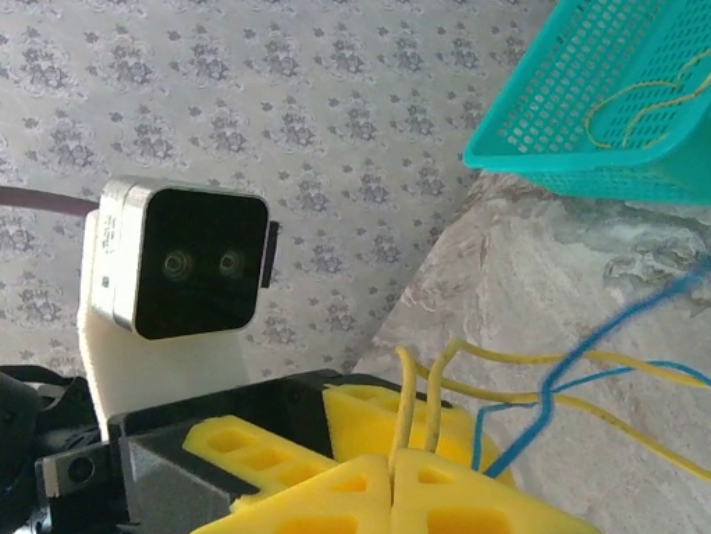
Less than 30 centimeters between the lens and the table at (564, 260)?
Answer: No.
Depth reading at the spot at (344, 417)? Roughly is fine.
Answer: Roughly 16 centimeters.
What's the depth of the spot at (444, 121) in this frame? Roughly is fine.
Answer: Roughly 77 centimeters.
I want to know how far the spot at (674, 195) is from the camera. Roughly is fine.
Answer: Roughly 40 centimeters.
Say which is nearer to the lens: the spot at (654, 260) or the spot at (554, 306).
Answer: The spot at (654, 260).
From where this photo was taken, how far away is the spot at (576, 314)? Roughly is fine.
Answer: Roughly 45 centimeters.
